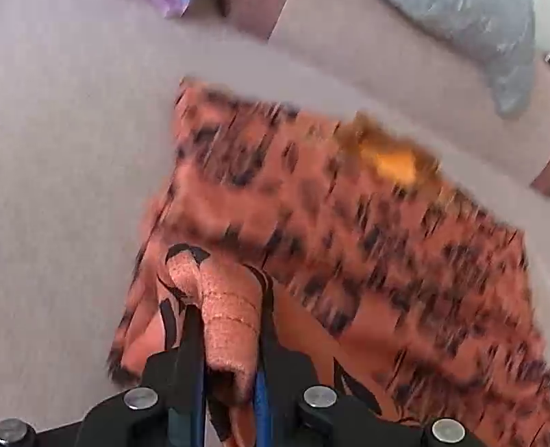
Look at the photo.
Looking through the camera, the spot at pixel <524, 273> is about 47.0 cm away.
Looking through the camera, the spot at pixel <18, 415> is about 16.8 cm away.
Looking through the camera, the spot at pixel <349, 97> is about 59.1 cm away.
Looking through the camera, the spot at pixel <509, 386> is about 34.2 cm away.
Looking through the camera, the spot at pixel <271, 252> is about 29.5 cm away.
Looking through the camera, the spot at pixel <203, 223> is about 27.7 cm away.
